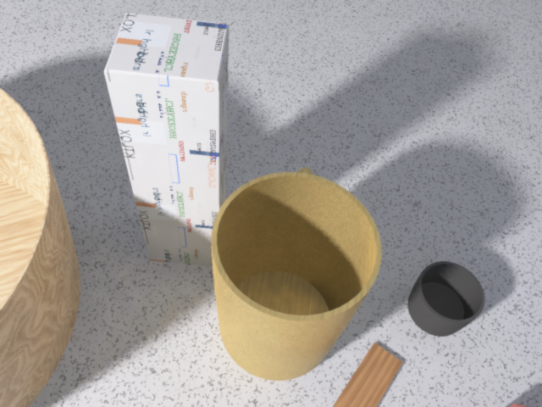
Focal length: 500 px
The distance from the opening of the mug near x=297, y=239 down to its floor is 10.4 centimeters.
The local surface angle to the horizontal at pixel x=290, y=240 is 88 deg.
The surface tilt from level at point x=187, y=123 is 90 deg.
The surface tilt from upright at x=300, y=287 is 90 deg.
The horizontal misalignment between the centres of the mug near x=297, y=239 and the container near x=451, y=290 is 11.1 centimeters.
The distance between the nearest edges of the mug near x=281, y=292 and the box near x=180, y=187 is 1.4 centimeters.
